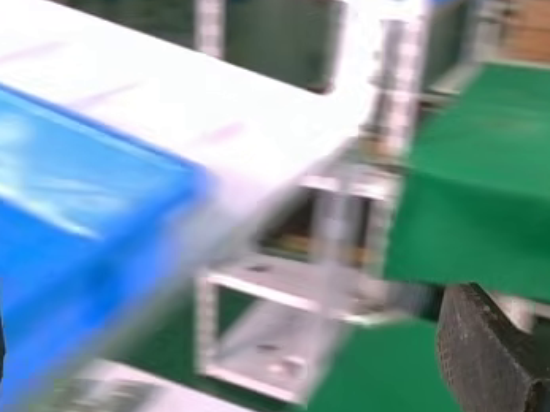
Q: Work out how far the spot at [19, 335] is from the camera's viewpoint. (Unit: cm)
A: 27.5 centimetres.
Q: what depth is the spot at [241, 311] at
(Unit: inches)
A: 95.9 inches.
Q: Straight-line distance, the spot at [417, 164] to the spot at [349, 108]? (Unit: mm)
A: 820 millimetres.
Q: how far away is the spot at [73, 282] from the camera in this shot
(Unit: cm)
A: 29.2 centimetres.
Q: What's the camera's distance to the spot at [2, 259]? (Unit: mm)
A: 355 millimetres.
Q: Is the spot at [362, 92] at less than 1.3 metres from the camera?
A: Yes.
